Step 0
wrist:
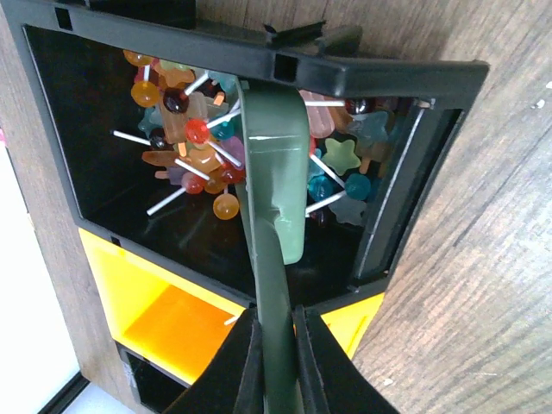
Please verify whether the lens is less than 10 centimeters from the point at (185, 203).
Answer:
No
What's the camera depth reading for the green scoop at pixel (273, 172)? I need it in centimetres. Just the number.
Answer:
11.7
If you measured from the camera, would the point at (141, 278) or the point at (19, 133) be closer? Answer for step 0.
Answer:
point at (141, 278)
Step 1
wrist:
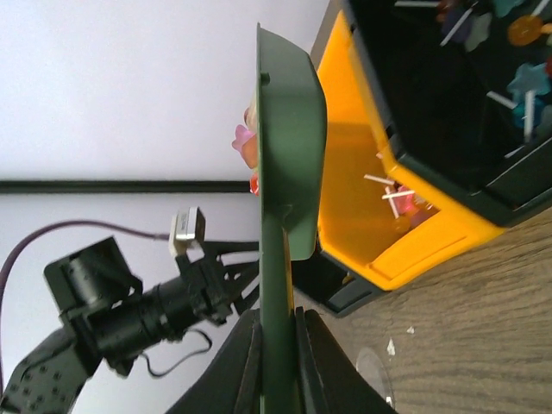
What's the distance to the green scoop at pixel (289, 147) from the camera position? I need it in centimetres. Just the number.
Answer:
11.3
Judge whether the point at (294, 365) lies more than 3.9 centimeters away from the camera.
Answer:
Yes
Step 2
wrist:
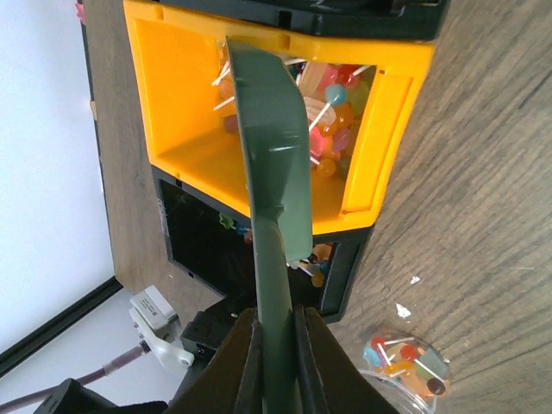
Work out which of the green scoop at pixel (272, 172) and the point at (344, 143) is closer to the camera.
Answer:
green scoop at pixel (272, 172)
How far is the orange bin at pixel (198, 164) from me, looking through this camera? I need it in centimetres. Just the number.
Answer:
26.3
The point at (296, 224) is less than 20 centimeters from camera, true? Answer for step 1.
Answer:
Yes
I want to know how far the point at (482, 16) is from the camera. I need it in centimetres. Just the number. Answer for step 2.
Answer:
17.3
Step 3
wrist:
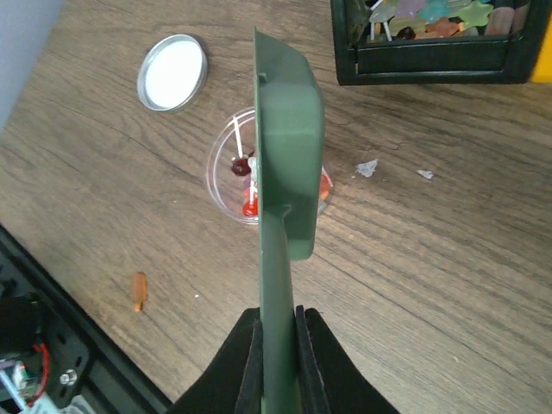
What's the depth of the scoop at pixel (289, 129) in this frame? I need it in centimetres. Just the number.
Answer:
11.0
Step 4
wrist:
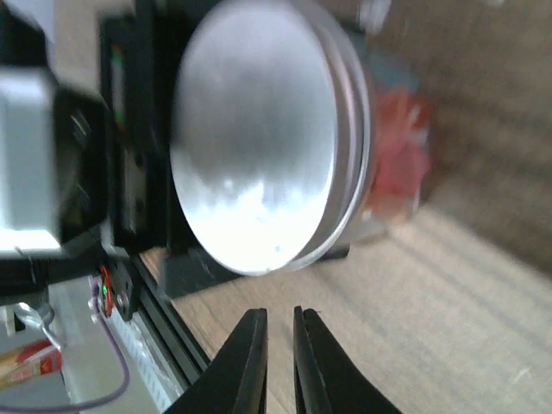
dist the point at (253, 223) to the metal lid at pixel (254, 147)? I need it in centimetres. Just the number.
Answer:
2.2
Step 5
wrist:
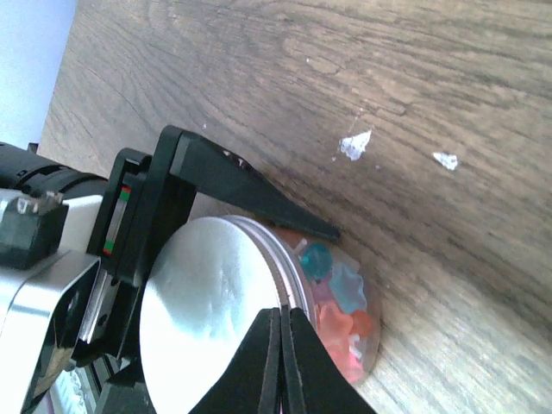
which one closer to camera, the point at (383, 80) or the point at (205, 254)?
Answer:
point at (205, 254)
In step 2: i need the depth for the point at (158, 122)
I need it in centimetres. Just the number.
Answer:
25.1
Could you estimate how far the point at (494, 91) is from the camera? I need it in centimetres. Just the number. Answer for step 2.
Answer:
18.6
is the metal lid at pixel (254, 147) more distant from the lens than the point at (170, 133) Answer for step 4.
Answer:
No
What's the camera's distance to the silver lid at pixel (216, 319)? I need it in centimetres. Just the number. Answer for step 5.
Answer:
11.7
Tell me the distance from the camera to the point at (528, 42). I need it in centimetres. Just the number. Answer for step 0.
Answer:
13.0
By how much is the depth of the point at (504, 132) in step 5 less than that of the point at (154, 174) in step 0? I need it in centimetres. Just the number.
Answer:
11.1
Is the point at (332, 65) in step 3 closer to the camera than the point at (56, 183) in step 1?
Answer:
Yes
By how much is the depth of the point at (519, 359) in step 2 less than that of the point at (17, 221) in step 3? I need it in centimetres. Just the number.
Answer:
17.2
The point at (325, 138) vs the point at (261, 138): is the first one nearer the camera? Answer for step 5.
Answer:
Yes
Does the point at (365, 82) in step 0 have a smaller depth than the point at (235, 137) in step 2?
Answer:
Yes
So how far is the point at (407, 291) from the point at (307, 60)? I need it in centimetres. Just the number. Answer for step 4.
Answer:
10.4
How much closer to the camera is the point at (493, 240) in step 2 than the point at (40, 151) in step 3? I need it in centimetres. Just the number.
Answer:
21.1
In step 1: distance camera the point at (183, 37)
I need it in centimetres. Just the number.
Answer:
53.3
